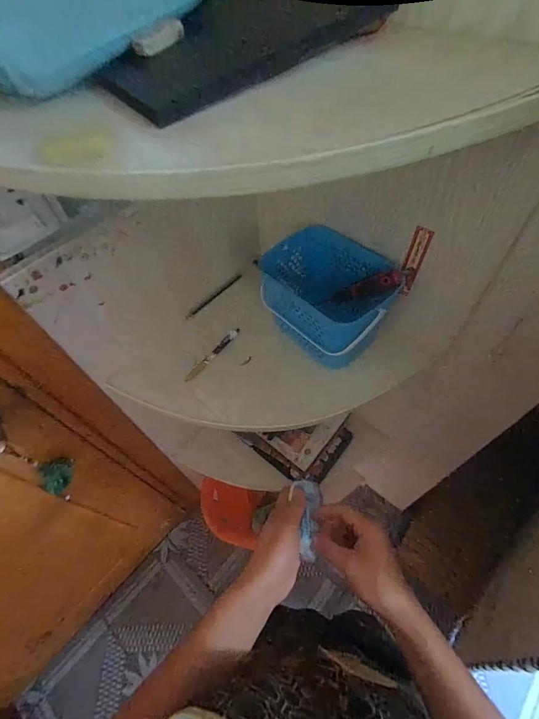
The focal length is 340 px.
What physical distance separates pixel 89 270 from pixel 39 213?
0.282 feet

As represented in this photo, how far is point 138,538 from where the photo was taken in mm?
1133

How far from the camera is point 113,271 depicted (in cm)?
51.3

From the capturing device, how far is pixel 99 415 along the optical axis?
676mm

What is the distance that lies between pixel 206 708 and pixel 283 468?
0.671 m

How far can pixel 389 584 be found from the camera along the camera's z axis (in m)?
0.348

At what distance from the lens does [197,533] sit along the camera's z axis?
1265 millimetres

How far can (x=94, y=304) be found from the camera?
52.1 cm

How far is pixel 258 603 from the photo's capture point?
34.3 centimetres

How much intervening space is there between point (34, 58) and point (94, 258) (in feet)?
0.795

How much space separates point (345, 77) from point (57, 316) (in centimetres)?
45.2

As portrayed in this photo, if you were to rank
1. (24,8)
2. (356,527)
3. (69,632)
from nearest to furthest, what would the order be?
(24,8), (356,527), (69,632)

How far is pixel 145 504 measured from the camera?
43.39 inches

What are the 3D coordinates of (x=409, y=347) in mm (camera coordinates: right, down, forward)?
(259, -22, 639)

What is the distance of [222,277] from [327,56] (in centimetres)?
44.8

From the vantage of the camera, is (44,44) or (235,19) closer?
(44,44)

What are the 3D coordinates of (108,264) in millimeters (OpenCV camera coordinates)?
(-234, -138, 500)

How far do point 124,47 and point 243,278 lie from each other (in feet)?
1.546

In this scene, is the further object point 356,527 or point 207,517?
point 207,517

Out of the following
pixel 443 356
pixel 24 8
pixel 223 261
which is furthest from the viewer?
pixel 223 261

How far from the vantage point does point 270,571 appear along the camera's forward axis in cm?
35.0

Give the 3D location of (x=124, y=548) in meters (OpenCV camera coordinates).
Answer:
(-0.471, 0.615, 1.121)
